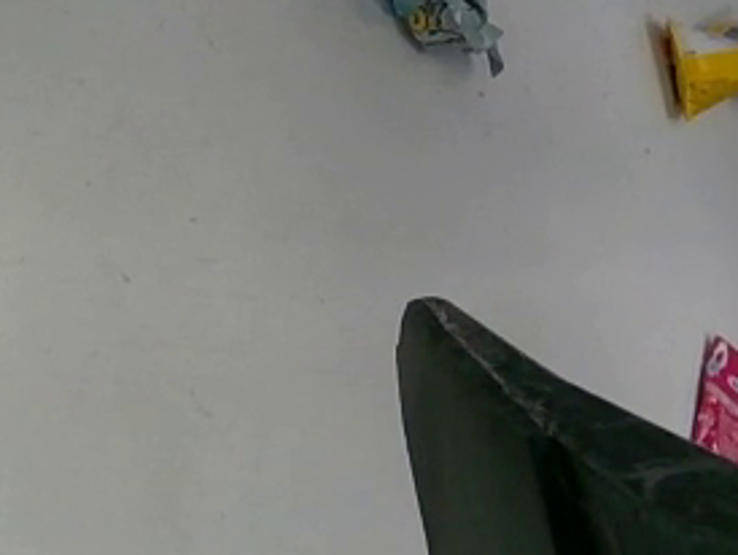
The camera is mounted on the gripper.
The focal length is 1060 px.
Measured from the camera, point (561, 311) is 558 mm away.
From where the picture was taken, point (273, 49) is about 413 mm away.
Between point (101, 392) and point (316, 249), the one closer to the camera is point (101, 392).
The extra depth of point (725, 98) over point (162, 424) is 398 mm.
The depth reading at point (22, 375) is 313 mm.
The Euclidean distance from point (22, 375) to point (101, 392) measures 30 mm.
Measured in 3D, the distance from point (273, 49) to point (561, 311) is 223 mm.
